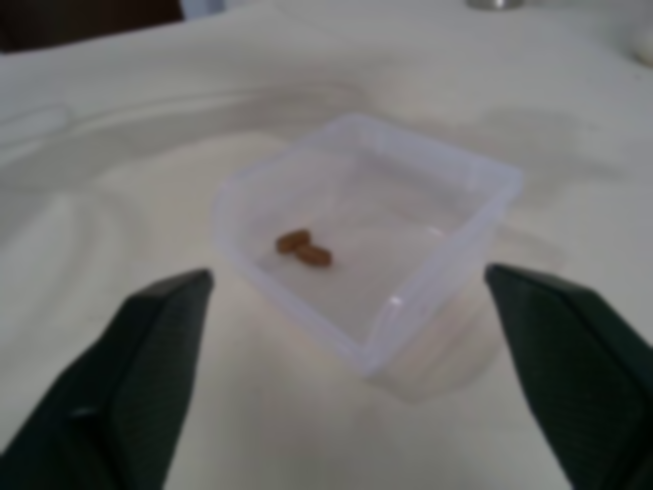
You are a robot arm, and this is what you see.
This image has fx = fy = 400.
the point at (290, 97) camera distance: 38.2 cm
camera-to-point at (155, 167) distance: 30.6 cm
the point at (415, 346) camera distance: 17.4 cm
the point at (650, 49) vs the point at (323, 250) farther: the point at (650, 49)
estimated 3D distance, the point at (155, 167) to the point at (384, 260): 19.5 cm
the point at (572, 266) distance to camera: 20.0 cm
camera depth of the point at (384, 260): 21.6 cm
